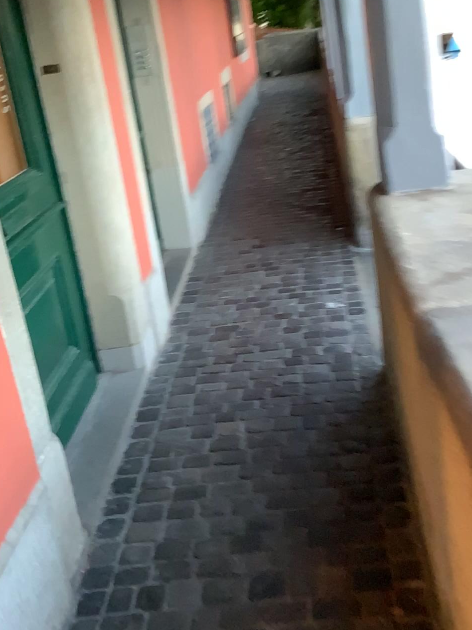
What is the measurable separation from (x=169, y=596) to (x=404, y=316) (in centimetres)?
94

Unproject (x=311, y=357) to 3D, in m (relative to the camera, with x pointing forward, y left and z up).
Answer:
(3.26, -0.31, -0.17)

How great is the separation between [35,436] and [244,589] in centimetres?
65

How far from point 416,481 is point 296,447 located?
60cm

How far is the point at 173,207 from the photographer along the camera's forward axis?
4.75m

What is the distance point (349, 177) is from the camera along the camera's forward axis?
4544mm

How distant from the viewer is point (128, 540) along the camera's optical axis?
233cm

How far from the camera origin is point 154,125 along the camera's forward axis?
4512mm

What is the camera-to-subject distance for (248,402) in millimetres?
2979

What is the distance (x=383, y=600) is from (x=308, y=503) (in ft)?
1.49

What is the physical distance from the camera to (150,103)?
176 inches

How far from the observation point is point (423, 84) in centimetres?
250

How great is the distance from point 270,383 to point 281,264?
1420 millimetres

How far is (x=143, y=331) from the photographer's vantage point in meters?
3.37

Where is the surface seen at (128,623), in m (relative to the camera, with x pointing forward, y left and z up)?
(2.02, 0.26, -0.74)

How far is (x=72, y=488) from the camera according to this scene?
2.51 m

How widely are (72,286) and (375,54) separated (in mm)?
1452

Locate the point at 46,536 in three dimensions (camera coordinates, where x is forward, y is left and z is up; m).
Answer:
(2.02, 0.46, -0.54)
